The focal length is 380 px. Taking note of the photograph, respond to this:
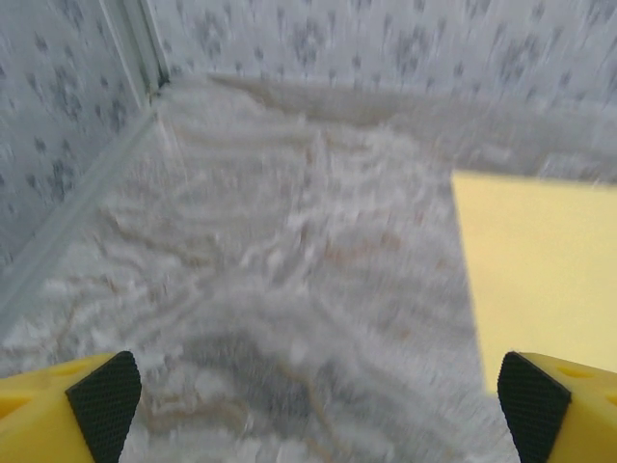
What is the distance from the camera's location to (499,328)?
0.239 m

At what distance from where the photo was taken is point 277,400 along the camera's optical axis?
211 millimetres

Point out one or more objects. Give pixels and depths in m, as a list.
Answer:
- sheet (545,270): 0.268 m

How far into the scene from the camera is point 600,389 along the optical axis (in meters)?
0.069

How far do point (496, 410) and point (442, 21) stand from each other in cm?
36.7

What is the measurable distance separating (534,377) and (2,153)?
384 mm

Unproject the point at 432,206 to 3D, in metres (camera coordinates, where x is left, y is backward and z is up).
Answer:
(-0.097, -0.309, 0.021)

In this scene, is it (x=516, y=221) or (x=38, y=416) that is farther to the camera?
(x=516, y=221)

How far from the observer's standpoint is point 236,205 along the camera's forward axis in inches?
12.16

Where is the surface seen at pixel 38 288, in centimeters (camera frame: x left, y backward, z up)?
(18.9, -25.7, -3.9)

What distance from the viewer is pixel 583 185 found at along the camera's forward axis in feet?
1.070

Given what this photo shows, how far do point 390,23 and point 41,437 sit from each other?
0.441 meters

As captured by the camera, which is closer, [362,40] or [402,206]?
[402,206]

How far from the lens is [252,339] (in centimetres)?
23.4

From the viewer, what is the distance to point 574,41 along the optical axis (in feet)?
1.257

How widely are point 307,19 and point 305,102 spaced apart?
0.090m

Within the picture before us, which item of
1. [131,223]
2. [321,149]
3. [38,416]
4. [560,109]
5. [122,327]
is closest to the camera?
[38,416]

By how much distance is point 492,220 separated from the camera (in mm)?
299
